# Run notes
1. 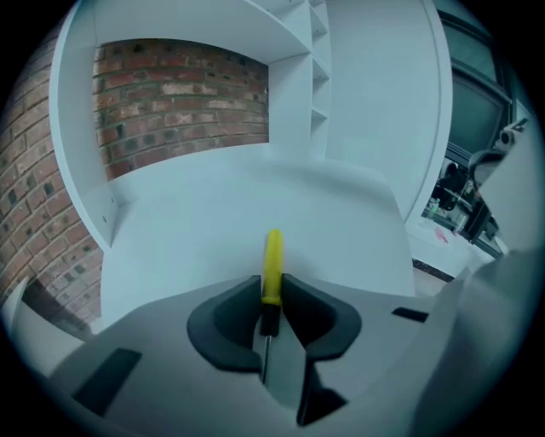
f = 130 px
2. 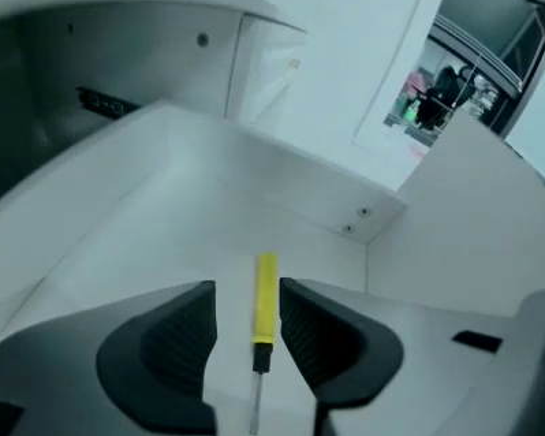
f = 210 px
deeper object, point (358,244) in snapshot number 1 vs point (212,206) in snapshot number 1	point (212,206) in snapshot number 1
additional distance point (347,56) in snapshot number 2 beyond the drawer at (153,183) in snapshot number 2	0.54m
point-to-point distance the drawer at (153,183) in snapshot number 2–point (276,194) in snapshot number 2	0.15m
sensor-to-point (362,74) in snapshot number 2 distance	0.80m
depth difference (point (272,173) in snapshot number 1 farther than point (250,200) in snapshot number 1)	0.15m
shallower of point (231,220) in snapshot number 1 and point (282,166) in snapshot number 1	point (231,220) in snapshot number 1
